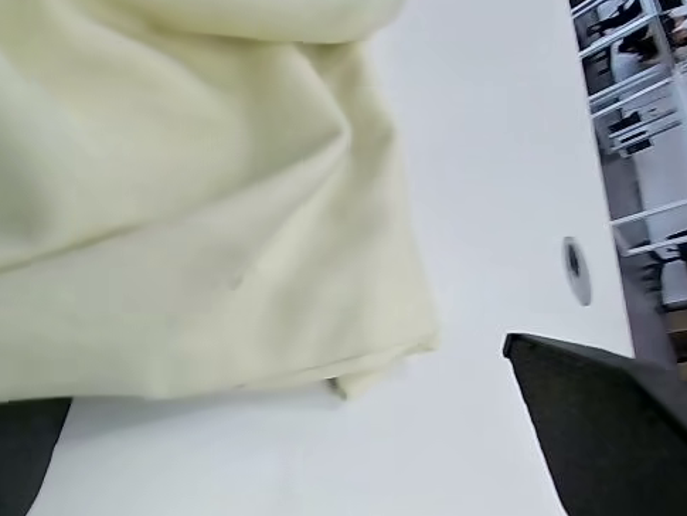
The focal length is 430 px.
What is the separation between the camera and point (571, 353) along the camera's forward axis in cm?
7.9

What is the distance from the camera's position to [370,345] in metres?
0.141

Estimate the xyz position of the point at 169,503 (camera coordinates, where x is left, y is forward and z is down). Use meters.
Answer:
(0.038, 0.085, 0.053)

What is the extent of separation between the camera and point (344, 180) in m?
0.158

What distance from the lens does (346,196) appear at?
6.12 inches

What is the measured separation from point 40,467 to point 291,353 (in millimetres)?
64

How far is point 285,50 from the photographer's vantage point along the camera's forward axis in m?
0.147

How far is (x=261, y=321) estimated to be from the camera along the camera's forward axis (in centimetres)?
11.5

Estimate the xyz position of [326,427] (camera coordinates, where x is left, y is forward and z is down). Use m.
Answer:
(0.005, 0.123, 0.050)

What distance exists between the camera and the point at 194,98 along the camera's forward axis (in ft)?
0.393

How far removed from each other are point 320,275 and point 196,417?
5.8 cm

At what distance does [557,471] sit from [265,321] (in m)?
0.074

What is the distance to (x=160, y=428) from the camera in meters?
0.088

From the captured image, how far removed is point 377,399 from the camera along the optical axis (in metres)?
0.142

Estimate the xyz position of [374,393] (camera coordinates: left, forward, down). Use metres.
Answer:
(-0.011, 0.142, 0.046)

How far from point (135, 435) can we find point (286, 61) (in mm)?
119

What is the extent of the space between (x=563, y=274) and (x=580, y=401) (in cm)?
28.4
